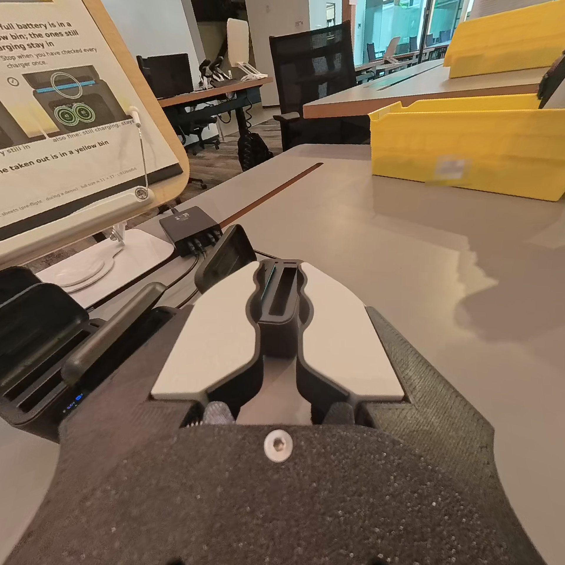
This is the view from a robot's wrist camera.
Between point <307, 121> and point <204, 360>, the greater distance from the camera belongs to point <307, 121>.
Between point <0, 533> and point <51, 227>, the greater distance from the camera belongs to point <51, 227>.
Between point <285, 70> and point <8, 69>, the greater distance from the camera belongs to point <285, 70>.
